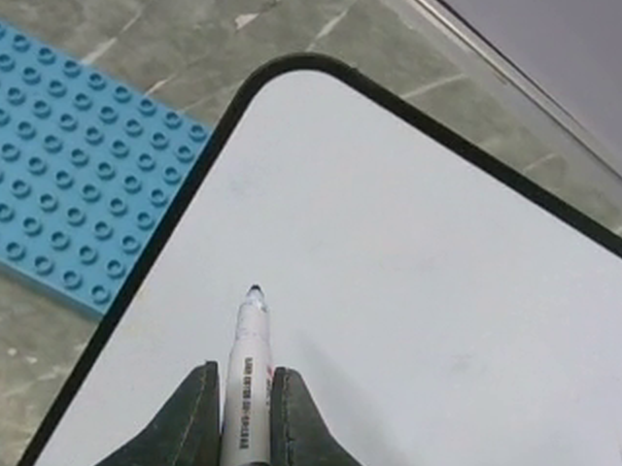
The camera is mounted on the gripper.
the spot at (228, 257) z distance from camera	0.261m
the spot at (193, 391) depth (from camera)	0.126m
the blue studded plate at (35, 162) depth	0.404m
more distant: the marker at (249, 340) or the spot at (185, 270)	The spot at (185, 270)
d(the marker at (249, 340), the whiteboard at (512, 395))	0.126m
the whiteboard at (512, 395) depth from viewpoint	0.256m
